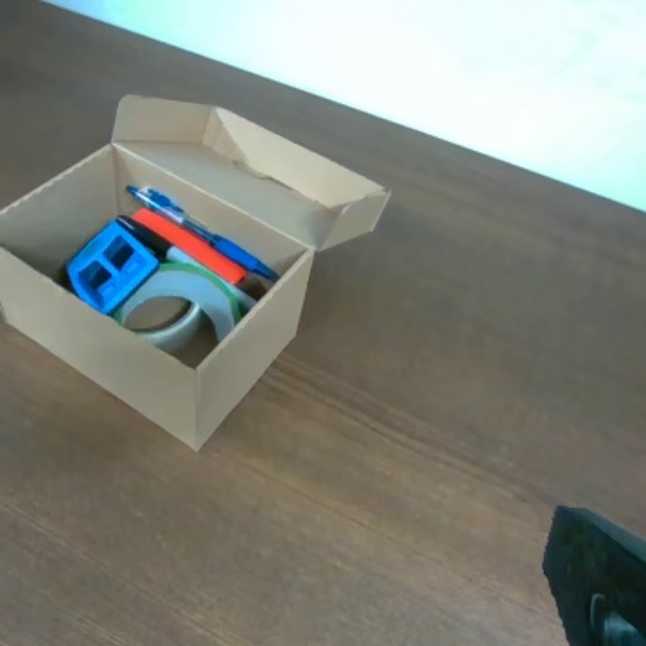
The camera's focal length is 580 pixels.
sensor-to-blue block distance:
40.1cm
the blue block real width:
5.6cm
